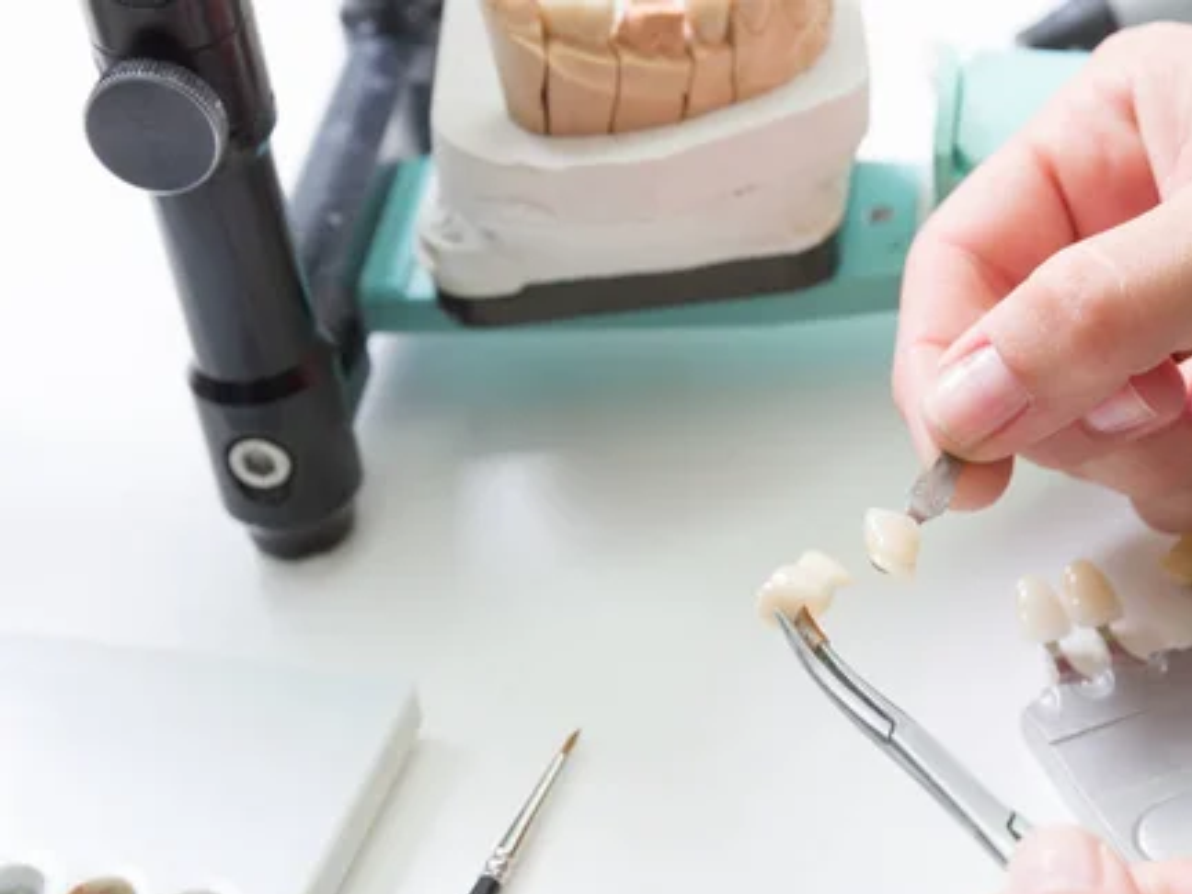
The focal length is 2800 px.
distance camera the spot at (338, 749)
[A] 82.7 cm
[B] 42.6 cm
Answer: B
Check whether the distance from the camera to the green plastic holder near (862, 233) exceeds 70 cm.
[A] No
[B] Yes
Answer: A
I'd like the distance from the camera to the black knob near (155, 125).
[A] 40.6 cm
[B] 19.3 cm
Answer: A
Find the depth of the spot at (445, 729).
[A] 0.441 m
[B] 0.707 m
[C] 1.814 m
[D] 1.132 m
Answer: A
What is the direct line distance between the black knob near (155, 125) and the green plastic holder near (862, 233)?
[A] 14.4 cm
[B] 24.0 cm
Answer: A
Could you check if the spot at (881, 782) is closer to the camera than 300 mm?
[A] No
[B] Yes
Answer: A
